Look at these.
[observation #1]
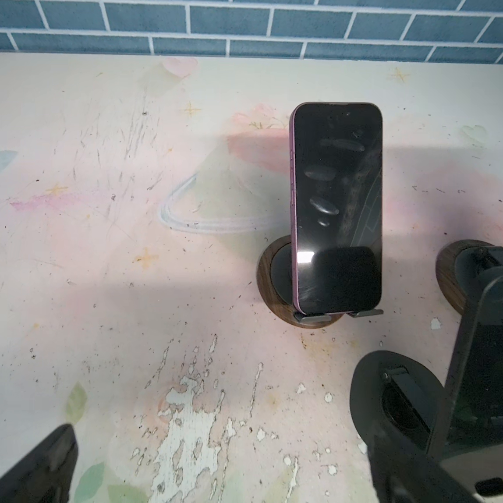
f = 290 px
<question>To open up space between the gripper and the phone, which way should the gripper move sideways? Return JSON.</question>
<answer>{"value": "left"}</answer>
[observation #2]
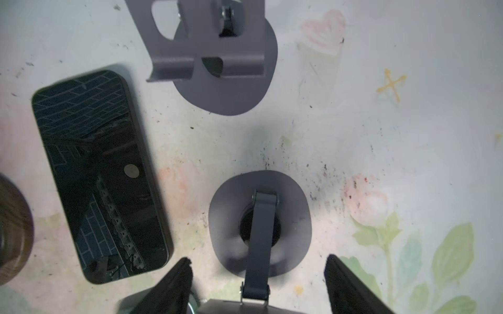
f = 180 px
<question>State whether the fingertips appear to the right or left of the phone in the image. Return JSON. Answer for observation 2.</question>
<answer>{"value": "right"}</answer>
